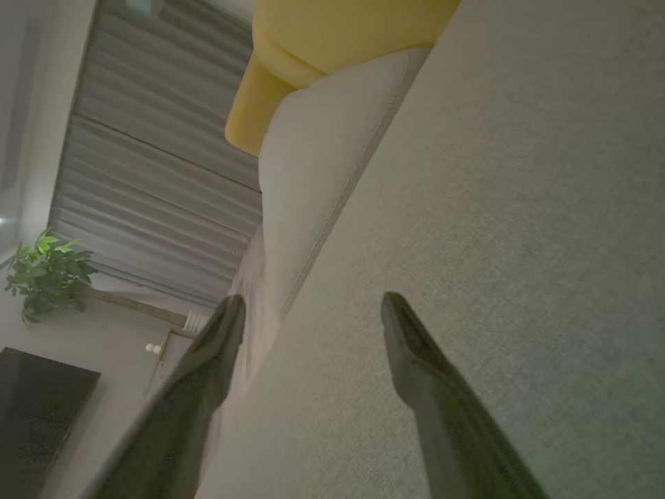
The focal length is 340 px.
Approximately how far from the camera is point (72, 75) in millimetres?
2989

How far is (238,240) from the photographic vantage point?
3964mm

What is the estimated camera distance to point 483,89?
253 millimetres

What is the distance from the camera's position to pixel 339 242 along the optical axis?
37.8cm

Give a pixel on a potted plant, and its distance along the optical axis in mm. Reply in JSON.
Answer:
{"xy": [48, 274], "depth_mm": 2817}

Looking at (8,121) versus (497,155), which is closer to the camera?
(497,155)

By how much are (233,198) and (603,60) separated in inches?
151.17

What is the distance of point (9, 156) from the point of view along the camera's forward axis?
288.9 centimetres

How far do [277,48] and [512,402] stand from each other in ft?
5.588

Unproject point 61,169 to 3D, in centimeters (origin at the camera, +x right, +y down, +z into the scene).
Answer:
(-276.6, -82.7, 331.3)

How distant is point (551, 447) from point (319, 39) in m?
1.104

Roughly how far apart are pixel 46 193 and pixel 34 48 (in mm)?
1312

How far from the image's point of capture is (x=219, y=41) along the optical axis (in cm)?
323.4

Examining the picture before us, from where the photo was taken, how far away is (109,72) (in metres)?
3.124

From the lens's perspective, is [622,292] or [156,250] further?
[156,250]

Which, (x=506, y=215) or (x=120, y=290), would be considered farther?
(x=120, y=290)

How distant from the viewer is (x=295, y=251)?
656mm

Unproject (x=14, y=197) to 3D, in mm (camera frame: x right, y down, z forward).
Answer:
(-3168, -535, 3151)
